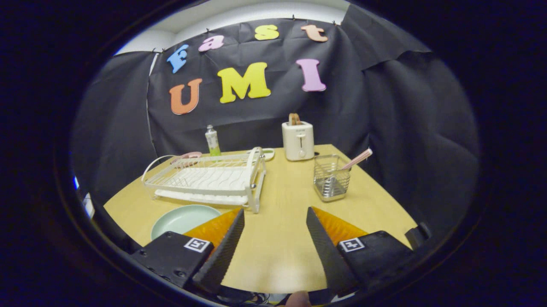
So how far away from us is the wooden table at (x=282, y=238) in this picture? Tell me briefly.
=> Its depth is about 21 cm.
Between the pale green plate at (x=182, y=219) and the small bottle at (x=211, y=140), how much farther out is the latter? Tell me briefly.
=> By about 38 cm.
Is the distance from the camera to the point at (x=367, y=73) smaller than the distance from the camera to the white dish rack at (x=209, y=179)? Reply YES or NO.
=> NO.
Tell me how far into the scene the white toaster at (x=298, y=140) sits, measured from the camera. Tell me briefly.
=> Approximately 55 cm.
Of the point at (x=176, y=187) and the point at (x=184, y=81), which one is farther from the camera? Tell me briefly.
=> the point at (x=184, y=81)
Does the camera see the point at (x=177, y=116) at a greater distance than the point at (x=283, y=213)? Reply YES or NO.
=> YES.
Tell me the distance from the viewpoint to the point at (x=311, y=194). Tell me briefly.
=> Somewhere near 35 cm.
